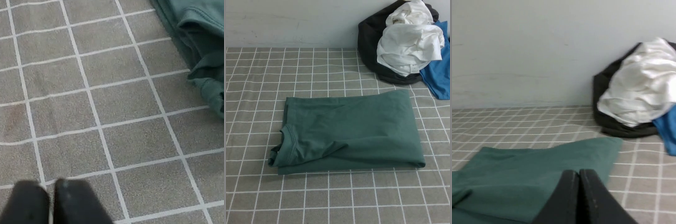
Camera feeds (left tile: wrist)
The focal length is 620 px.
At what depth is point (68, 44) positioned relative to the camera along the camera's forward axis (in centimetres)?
50.6

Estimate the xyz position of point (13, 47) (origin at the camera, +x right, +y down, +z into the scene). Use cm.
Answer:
(-8.1, -5.3, 50.7)

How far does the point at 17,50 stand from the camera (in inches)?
19.85

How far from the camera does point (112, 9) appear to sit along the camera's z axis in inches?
21.05

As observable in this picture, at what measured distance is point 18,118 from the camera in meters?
0.453

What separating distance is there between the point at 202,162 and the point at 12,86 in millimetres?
156

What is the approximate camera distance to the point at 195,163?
1.381 ft

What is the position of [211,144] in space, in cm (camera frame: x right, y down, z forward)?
(6.7, 2.2, 43.2)

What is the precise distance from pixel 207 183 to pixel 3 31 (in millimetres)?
221

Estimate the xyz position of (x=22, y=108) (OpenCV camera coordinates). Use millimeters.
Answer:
(-67, -2, 461)

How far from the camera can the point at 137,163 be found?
42.3 cm

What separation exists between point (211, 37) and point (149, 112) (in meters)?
0.076

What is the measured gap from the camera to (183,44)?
0.496 meters

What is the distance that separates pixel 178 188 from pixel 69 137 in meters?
0.084

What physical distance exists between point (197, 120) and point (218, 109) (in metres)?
0.047

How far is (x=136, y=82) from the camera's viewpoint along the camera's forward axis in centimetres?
47.4

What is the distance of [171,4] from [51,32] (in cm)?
10.3

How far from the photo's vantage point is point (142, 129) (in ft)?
1.451
